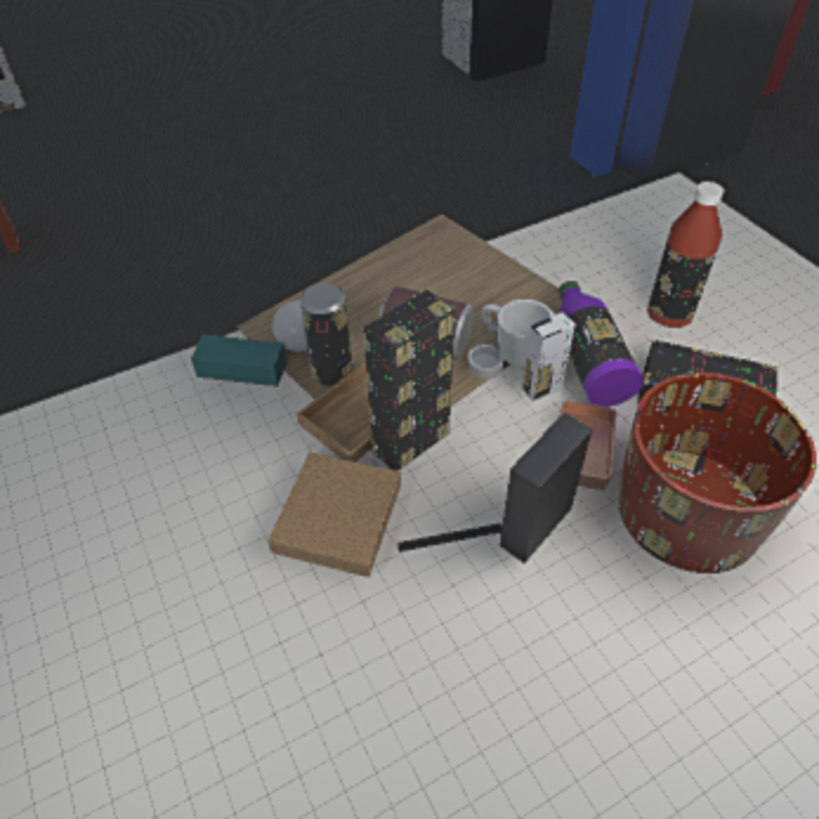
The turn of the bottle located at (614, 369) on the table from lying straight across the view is 81°.
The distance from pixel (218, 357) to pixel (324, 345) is 14.7 centimetres.
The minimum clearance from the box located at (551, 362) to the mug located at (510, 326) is 2.1 centimetres.
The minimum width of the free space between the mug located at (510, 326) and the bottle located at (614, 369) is 1.2 centimetres.
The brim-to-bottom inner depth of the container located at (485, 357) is 1.4 centimetres.
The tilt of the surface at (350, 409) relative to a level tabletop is 0°.
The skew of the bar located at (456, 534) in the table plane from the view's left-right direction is 12°.
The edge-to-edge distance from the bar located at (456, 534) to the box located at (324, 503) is 1.8 centimetres.
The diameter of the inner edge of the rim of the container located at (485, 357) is 3.9 centimetres.
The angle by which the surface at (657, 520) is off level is 86°.
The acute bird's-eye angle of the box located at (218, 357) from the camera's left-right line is 9°.
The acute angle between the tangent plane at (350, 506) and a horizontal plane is 0°.
